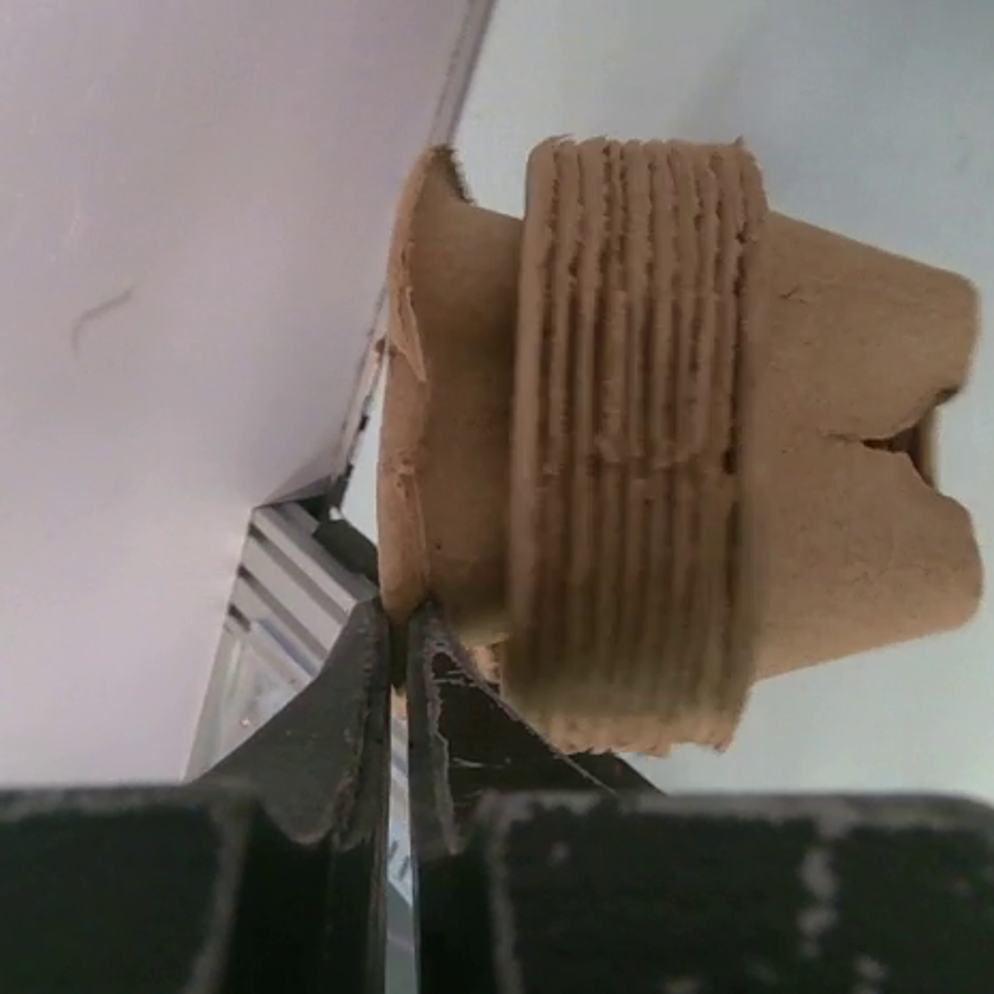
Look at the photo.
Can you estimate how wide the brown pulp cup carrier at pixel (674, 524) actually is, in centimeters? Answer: Maybe 8.8 centimeters.
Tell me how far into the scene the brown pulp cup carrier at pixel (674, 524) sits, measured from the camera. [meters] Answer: The camera is 0.130 meters from the brown pulp cup carrier at pixel (674, 524).
